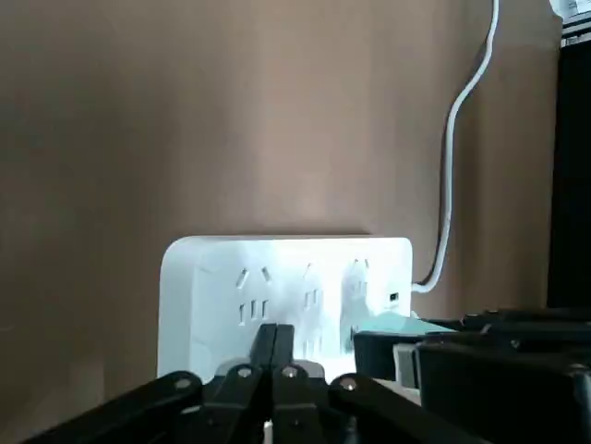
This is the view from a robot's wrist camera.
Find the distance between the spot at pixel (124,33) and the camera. Approximately 0.138 m.
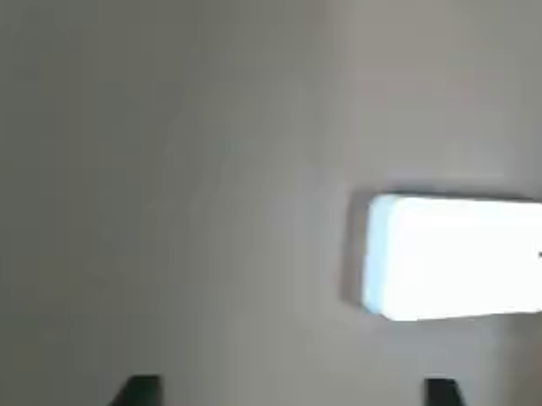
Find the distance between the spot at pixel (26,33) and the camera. Approximately 0.382 m.
